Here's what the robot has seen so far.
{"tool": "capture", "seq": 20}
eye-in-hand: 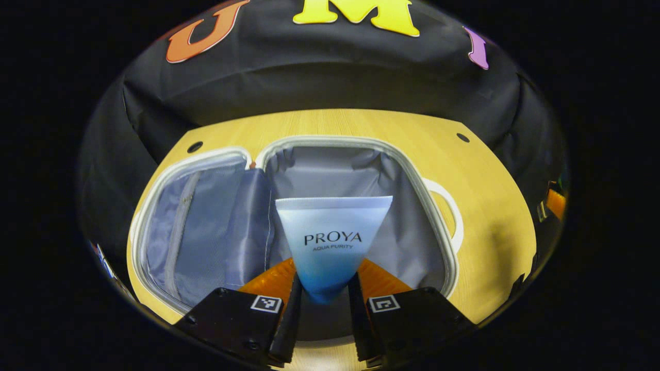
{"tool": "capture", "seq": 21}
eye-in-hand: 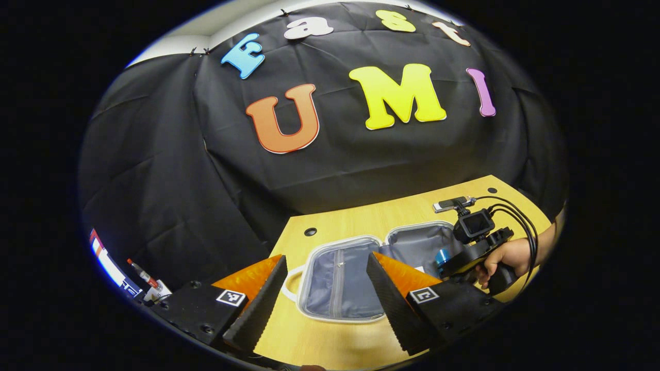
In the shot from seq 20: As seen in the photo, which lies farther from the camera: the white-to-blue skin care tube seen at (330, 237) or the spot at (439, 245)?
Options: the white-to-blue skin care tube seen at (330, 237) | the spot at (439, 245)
the spot at (439, 245)
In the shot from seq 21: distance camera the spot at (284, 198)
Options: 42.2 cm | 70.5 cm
70.5 cm
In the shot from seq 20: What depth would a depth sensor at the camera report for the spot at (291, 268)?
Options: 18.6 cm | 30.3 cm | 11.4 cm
11.4 cm
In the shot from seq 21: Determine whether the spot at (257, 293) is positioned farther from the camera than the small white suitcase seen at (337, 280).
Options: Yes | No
No
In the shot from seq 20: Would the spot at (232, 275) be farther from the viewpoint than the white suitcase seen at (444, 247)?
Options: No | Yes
No
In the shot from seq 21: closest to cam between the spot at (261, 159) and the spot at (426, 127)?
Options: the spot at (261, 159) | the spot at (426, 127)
the spot at (426, 127)
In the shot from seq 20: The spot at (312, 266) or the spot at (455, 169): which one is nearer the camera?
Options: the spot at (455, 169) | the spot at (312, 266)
the spot at (312, 266)
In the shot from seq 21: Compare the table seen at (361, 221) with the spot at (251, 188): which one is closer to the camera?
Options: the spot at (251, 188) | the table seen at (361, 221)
the table seen at (361, 221)
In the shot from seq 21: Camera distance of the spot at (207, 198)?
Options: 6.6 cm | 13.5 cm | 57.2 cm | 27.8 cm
57.2 cm
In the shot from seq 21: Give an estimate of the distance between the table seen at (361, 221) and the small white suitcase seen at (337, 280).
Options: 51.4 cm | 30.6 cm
30.6 cm
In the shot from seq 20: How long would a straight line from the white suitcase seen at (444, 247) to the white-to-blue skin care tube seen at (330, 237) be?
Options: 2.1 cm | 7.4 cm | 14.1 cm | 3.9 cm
14.1 cm
